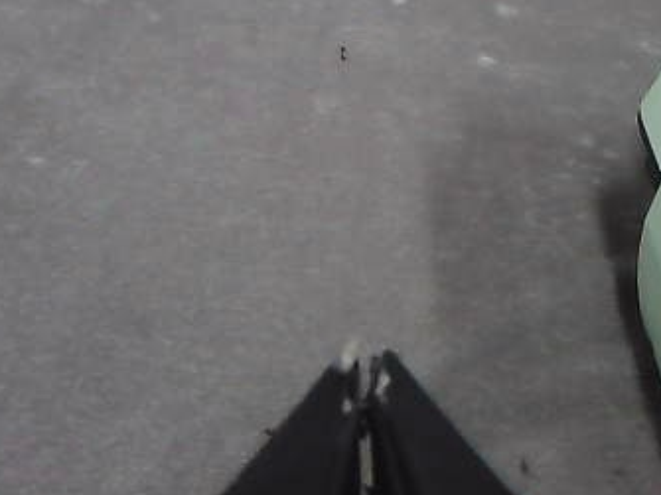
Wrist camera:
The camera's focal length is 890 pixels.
Let me know the depth of the spot at pixel (442, 290).
(A) 0.185 m (B) 0.108 m (C) 0.063 m (D) 0.315 m
D
Along the viewing direction, how far away is the spot at pixel (77, 42)?
(A) 0.252 m (B) 0.145 m (C) 0.439 m
C
the spot at pixel (559, 340) vs the spot at pixel (0, 54), which is further away
(A) the spot at pixel (0, 54) (B) the spot at pixel (559, 340)
A
Of the spot at pixel (291, 320) and the spot at pixel (596, 144), which lies nearer to the camera?
(A) the spot at pixel (596, 144) (B) the spot at pixel (291, 320)
B
0.1 m: is the spot at pixel (200, 486) farther than that from the camera?
(A) No (B) Yes
B
